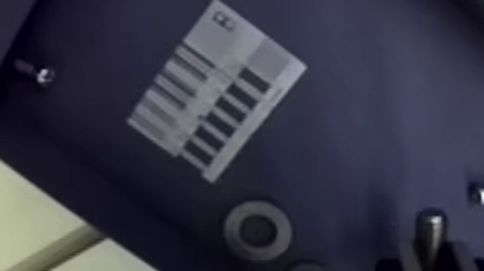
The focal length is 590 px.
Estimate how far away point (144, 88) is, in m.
0.179
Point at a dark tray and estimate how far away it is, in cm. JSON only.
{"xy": [426, 109], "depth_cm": 18.7}
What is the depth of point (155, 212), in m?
0.196
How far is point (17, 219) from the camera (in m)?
0.204
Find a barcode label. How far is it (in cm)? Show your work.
Position in the image: (228, 74)
Endpoints: (168, 57), (258, 126)
Span in pixels = √((258 - 168)² + (126 - 57)²) = 113 px
Real span ≈ 3.7 cm
Depth = focal length · real span / span in pixels = 590 · 3.7 / 113 = 19.3 cm
